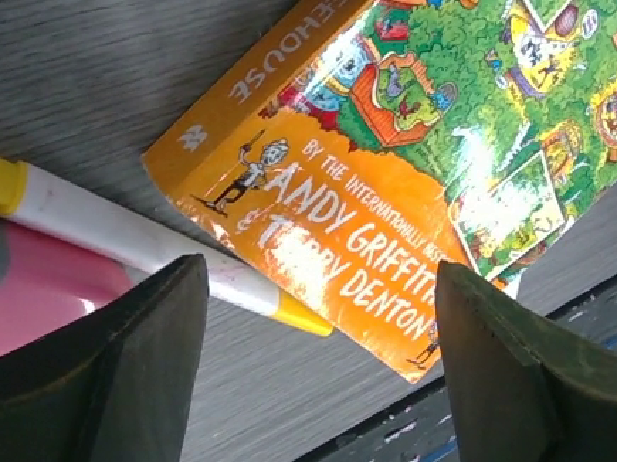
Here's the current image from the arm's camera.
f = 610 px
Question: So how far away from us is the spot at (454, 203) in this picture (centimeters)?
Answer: 18.5 cm

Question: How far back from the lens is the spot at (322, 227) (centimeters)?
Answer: 16.3 cm

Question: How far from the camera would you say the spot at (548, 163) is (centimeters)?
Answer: 19.8 cm

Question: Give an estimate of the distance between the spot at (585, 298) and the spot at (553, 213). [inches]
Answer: 5.9 in

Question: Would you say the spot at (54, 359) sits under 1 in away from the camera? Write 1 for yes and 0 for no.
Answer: 0

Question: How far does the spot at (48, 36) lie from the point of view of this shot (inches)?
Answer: 4.9 in

